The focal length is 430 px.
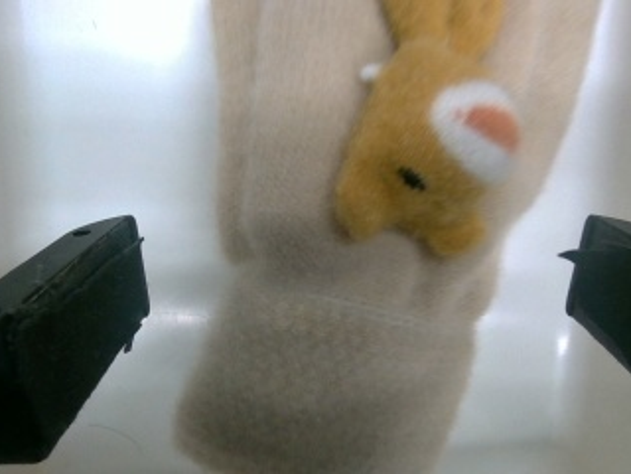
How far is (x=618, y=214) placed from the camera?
5.96 inches

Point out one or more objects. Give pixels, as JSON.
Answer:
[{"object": "cream glove", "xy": [344, 326]}]

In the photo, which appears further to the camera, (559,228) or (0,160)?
(559,228)

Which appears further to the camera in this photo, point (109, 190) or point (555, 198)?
point (555, 198)

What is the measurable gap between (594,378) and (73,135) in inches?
7.86

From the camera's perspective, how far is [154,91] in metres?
0.126

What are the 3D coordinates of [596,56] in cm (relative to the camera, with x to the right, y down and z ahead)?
(9.6, -6.2, 14.3)

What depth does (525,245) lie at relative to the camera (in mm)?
151

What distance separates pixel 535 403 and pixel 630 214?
0.079 meters

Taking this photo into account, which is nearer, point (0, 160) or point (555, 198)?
point (0, 160)

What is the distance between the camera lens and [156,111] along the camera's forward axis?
12.7cm

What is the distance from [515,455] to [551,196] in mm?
100

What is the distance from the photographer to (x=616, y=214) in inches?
5.95

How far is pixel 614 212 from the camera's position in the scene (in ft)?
0.496

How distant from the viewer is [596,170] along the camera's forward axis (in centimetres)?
14.9

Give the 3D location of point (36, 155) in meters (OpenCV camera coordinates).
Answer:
(-0.080, -0.023, 0.124)

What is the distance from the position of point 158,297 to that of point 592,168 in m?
0.154

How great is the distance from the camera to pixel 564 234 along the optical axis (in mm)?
152
